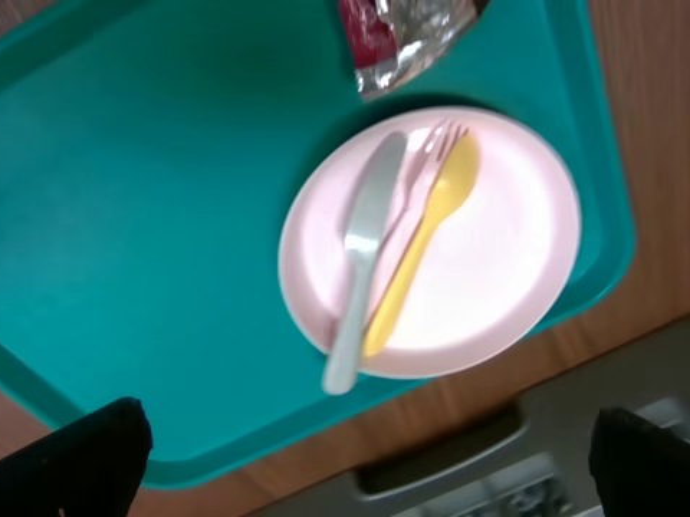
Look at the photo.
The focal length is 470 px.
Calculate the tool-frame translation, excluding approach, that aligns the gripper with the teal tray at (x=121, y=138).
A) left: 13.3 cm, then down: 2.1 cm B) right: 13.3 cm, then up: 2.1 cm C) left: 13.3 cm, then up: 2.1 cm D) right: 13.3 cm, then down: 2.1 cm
C
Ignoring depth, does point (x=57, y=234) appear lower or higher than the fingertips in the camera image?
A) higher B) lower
A
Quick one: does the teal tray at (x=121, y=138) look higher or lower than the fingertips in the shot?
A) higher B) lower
A
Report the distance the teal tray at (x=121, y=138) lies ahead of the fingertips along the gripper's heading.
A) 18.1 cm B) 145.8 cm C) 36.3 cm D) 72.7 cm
A
